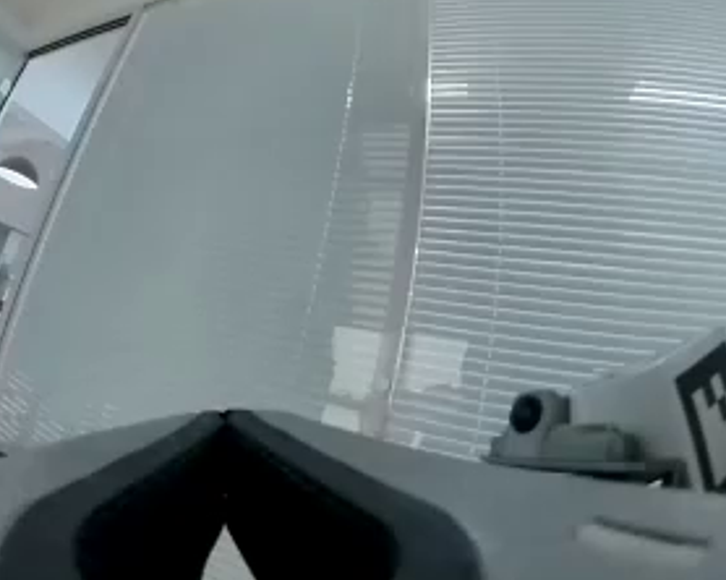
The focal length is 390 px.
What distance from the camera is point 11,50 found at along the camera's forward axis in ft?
4.239

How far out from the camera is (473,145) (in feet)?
2.735

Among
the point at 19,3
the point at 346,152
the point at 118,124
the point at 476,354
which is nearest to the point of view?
the point at 476,354

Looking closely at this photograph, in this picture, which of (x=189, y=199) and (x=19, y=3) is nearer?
(x=189, y=199)

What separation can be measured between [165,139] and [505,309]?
0.974 metres

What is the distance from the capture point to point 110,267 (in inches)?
36.27

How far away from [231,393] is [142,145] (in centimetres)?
78.6

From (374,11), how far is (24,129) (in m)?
2.116

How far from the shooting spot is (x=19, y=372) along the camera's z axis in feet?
2.911

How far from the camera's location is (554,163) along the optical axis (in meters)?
0.796

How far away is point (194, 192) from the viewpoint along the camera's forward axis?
0.926 meters

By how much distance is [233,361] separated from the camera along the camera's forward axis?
2.669ft

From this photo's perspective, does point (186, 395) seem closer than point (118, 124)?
Yes

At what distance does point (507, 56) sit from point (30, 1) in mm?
2455

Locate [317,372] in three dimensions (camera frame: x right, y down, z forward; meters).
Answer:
(-0.086, 0.163, 0.785)

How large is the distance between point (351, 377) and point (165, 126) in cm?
88.1

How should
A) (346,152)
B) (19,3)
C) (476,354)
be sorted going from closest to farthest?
(476,354) → (346,152) → (19,3)

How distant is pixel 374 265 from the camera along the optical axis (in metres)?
0.813

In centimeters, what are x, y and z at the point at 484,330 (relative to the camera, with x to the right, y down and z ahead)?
(22.3, 7.5, 75.5)

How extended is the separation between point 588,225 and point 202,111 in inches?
39.16

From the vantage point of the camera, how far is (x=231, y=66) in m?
1.003

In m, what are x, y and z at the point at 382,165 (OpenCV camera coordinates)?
(0.050, -0.269, 0.857)

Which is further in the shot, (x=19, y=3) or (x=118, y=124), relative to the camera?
(x=19, y=3)
